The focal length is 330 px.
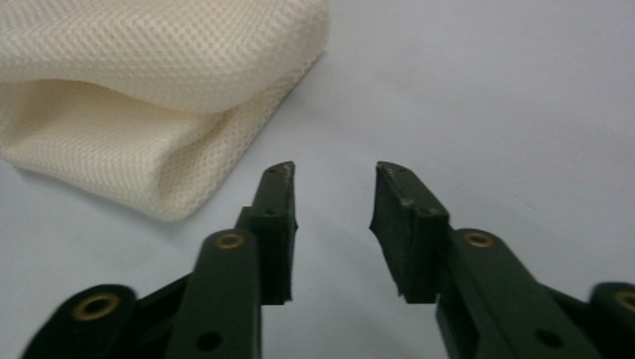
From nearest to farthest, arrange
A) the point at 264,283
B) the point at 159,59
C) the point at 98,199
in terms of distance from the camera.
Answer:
the point at 264,283 → the point at 159,59 → the point at 98,199

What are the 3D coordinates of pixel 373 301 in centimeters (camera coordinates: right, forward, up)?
(2.3, 13.5, -5.1)

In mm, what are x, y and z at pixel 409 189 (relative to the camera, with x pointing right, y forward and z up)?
(24, 85, -3)

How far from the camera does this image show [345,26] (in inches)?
8.62

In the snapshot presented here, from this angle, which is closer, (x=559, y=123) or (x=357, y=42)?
(x=559, y=123)

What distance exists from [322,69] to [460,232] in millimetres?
154

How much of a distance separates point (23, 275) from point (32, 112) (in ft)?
0.291

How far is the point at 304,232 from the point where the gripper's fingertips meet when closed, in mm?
48

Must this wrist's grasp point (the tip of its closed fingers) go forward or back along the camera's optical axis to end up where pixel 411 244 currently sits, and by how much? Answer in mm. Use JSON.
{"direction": "back", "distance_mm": 37}

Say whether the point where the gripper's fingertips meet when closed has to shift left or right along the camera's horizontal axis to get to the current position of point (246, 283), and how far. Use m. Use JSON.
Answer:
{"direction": "left", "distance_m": 0.022}

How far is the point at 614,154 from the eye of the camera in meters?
0.148

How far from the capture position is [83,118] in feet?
0.596

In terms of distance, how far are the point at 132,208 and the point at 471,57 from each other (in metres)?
0.209

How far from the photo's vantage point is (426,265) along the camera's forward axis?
0.251ft

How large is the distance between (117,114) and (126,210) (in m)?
0.053

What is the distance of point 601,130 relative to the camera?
155mm

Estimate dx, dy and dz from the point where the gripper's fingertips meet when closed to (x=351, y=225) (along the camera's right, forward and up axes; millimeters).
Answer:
(7, 39, -15)

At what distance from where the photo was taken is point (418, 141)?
16.7cm

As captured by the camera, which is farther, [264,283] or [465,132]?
[465,132]

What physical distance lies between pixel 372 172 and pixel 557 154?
0.087 m

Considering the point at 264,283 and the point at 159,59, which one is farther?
the point at 159,59

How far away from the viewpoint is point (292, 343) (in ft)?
0.434

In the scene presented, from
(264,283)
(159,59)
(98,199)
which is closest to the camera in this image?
(264,283)

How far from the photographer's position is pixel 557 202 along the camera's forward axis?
143 mm

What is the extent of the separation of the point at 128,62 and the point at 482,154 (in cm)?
16.9

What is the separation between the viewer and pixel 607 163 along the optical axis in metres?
0.147

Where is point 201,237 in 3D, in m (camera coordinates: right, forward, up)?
(-0.057, 0.161, -0.029)
